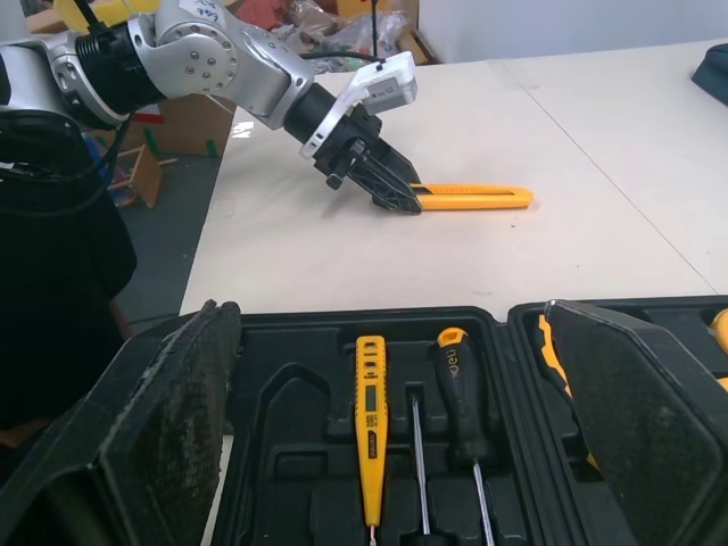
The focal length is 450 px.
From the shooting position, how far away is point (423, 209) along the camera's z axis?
0.401 m

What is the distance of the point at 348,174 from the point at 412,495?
25.9cm

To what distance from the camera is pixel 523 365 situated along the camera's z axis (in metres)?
0.253

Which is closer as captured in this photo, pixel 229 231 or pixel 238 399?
pixel 238 399

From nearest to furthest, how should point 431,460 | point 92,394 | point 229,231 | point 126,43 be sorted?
point 92,394 → point 431,460 → point 126,43 → point 229,231

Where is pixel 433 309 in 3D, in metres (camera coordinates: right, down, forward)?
(0.046, 0.024, 0.287)

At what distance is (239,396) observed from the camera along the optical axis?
0.842 ft

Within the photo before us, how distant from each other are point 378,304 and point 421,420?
102 millimetres

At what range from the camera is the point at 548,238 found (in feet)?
1.203

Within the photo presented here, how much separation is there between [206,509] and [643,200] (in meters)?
0.439

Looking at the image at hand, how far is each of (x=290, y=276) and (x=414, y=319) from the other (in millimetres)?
114

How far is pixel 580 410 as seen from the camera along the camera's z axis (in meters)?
0.087

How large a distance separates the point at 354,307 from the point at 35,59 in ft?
0.916

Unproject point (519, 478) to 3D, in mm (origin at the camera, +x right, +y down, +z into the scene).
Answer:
(75, 98, 210)

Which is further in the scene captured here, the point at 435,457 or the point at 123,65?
the point at 123,65

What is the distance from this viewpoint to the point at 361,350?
27.3 cm

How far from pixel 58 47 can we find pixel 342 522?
35.4cm

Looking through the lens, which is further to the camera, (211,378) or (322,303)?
(322,303)

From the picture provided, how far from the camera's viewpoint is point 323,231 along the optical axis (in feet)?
1.275

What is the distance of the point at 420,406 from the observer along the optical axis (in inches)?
9.76

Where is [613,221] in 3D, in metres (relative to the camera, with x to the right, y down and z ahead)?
(0.215, -0.044, 0.378)

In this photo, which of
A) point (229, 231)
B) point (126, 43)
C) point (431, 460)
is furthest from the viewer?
point (229, 231)

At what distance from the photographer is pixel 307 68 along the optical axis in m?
0.361
